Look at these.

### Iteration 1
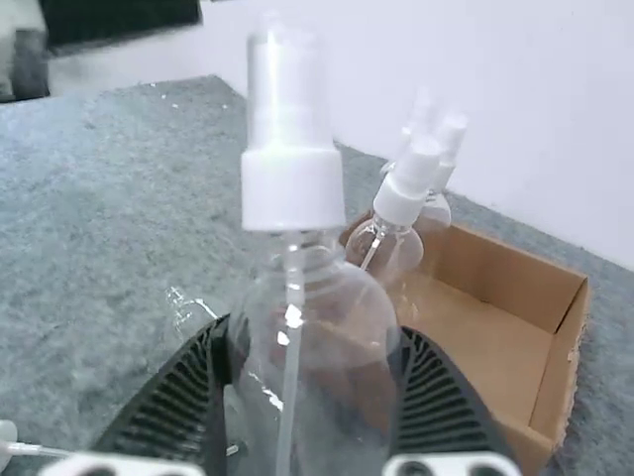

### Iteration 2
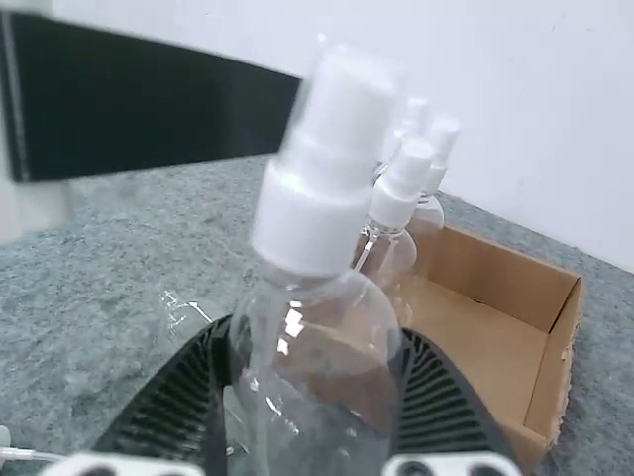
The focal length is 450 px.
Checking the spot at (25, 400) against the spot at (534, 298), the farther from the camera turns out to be the spot at (534, 298).
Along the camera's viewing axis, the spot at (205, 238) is 36.1 centimetres out.
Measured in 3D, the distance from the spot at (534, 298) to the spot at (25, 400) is 33.9 centimetres.
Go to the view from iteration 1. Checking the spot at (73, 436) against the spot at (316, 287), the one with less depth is the spot at (316, 287).
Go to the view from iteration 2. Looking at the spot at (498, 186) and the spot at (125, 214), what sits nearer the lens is the spot at (125, 214).
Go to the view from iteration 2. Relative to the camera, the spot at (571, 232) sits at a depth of 49.6 centimetres.
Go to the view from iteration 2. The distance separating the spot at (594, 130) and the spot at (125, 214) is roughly 45.4 centimetres.
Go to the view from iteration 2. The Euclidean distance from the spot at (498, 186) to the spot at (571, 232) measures 9.4 centimetres.
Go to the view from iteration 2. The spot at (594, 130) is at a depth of 45.1 centimetres.
